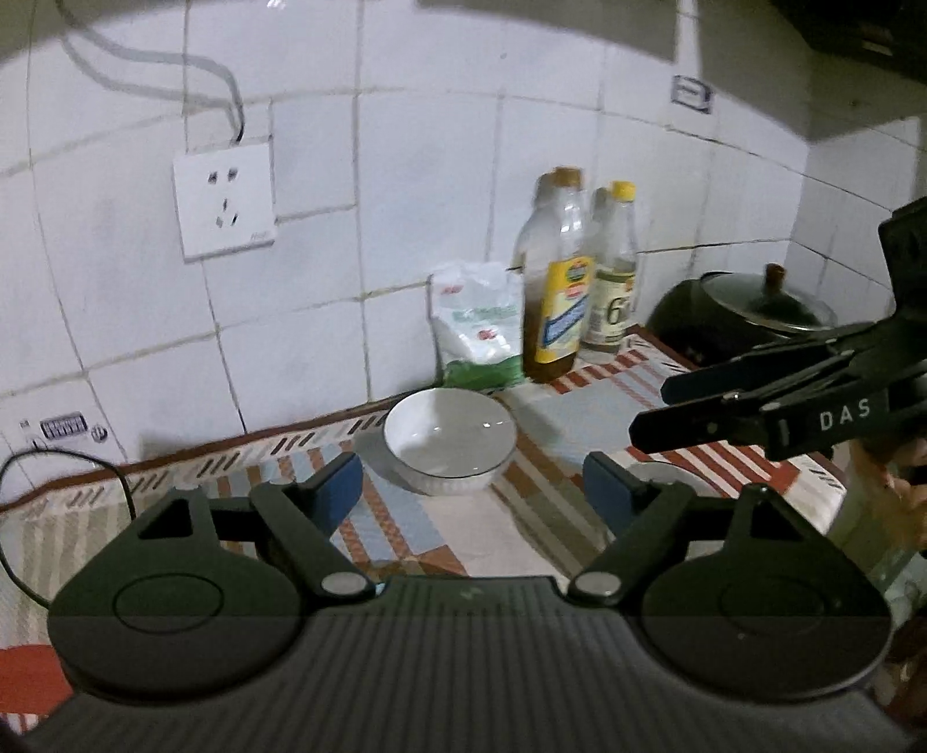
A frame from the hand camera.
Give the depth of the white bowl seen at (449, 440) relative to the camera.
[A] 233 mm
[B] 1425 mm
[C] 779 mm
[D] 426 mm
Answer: [D]
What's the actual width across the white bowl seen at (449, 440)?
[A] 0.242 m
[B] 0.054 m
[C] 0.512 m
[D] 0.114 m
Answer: [D]
